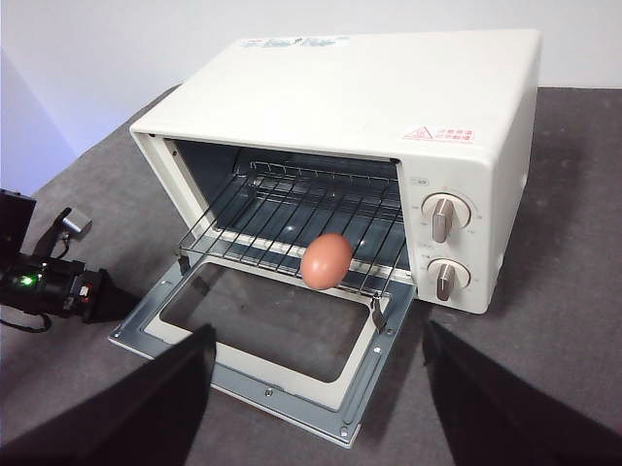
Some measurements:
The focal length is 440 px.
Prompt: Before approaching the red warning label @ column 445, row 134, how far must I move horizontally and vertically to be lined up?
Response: 0.092 meters to the right, 0.022 meters up

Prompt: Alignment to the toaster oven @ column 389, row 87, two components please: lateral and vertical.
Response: 0.062 meters to the right, 0.050 meters up

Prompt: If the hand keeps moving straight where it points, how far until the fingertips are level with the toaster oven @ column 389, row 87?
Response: Around 0.305 meters

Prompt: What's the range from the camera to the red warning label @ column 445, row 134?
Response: Around 0.320 meters

